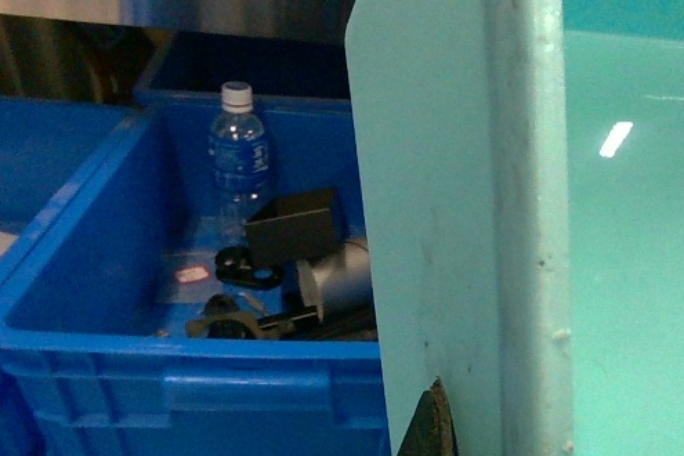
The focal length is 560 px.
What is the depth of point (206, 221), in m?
0.707
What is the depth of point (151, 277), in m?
0.597
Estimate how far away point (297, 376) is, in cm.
35.3
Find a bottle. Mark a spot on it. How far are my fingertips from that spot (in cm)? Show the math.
Where the fingertips would meet: pixel (458, 408), depth: about 10.0 cm
Bottle: pixel (236, 140), depth: about 59.9 cm
Forward = object depth - fingertip depth = 59.9 - 10.0 = 49.9 cm
Right of the fingertips: about -19.3 cm
Down from the fingertips: about -17.4 cm
Distance = sqrt(forward^2 + right^2 + down^2) = sqrt(49.9^2 + (-19.3)^2 + (-17.4)^2) = 56.3 cm
